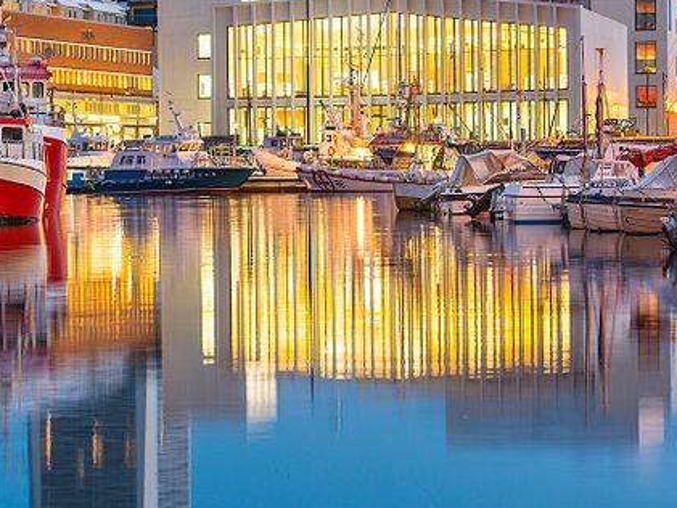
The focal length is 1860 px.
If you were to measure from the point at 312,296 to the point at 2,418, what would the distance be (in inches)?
629

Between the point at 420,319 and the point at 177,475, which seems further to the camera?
the point at 420,319

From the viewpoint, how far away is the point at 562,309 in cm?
3358

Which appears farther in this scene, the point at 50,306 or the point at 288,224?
the point at 288,224

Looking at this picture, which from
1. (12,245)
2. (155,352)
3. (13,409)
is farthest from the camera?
(12,245)

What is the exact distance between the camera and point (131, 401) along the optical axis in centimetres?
2222

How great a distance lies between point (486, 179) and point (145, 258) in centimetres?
3155

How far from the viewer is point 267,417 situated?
2106 cm

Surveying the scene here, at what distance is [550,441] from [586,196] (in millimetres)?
45199

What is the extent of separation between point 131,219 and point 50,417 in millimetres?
58510

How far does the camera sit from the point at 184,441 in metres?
19.4

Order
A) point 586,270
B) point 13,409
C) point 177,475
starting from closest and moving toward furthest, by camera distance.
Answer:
point 177,475, point 13,409, point 586,270

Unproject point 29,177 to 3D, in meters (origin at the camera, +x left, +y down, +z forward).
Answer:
(11.44, -2.83, 69.21)

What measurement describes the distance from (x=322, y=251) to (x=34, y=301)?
56.9 ft

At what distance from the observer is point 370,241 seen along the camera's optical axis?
2264 inches

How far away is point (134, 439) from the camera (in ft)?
63.8

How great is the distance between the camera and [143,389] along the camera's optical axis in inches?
911

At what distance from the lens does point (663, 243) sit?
5438cm

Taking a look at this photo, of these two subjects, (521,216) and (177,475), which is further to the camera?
(521,216)

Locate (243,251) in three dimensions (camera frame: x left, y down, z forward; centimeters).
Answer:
(269, -7, 5290)

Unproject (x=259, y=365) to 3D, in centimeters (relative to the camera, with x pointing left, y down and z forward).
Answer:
(108, 153, 2559)

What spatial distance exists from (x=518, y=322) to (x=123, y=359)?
307 inches

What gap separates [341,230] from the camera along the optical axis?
65843mm
